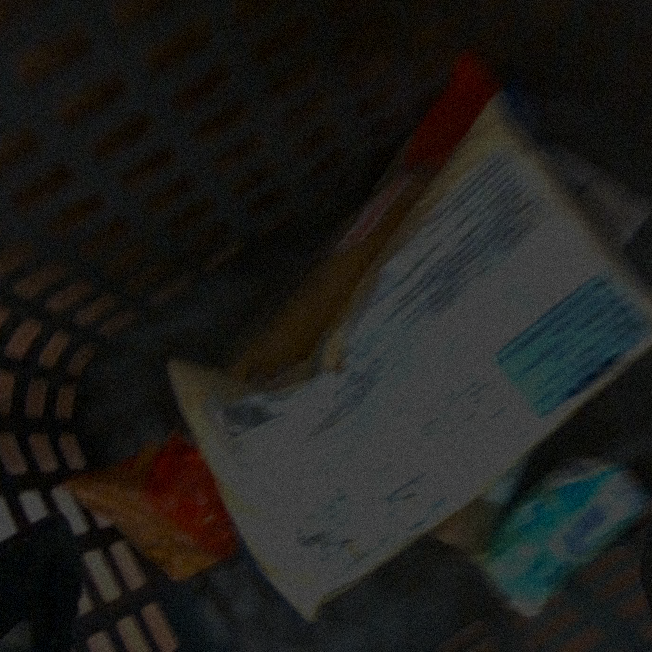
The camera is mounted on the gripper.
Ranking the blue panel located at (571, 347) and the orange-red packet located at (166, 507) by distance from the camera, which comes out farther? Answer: The orange-red packet is the more distant one.
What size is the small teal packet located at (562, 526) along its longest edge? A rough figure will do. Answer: I'd say 8 centimetres.
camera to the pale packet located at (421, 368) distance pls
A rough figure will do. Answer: 25 centimetres, roughly.
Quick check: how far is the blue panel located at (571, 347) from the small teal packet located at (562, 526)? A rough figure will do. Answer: About 8 centimetres apart.
